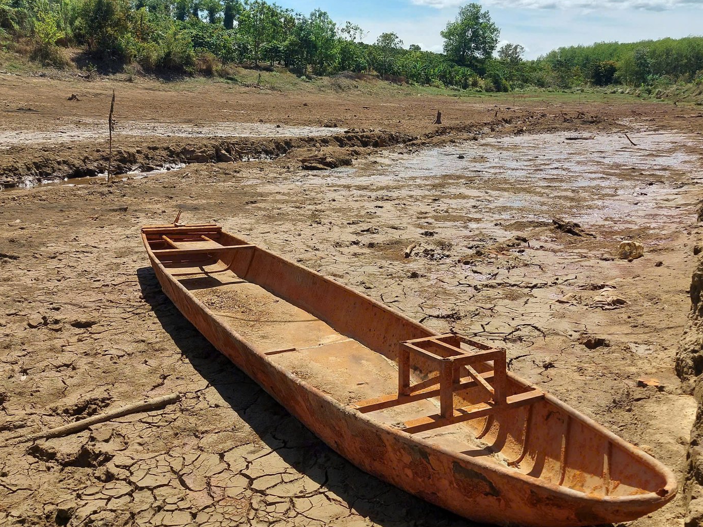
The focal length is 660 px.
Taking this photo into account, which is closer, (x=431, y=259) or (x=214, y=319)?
(x=214, y=319)

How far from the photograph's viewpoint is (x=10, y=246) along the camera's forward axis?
27.3 feet

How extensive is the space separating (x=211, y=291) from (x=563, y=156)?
1458 cm

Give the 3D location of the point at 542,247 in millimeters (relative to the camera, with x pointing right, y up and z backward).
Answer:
(2573, 211, -8794)

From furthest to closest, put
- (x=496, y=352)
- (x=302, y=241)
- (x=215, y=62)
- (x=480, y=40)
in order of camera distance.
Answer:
(x=480, y=40) → (x=215, y=62) → (x=302, y=241) → (x=496, y=352)

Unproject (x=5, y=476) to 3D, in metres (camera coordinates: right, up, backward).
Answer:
(-2.07, -1.27, -3.94)

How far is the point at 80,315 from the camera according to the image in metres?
6.39

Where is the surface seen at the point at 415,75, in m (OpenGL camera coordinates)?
(4.85, 14.26, -49.59)

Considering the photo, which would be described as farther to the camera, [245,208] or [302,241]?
[245,208]

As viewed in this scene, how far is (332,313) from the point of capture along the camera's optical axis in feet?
19.7

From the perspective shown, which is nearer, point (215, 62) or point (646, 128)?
point (646, 128)

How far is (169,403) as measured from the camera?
4822mm

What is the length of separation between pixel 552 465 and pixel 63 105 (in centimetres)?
1903

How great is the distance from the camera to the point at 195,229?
8.22 meters

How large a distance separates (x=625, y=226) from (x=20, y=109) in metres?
15.5

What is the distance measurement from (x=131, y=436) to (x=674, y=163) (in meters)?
16.6

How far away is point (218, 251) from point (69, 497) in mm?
4127

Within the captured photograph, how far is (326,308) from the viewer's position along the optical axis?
20.0 ft

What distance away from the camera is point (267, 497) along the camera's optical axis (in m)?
3.80

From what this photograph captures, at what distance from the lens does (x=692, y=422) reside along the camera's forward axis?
4.33 meters

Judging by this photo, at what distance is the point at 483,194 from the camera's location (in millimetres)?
12670

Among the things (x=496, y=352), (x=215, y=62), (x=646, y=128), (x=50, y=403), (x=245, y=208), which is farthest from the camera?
(x=215, y=62)

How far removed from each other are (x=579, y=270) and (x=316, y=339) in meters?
3.67
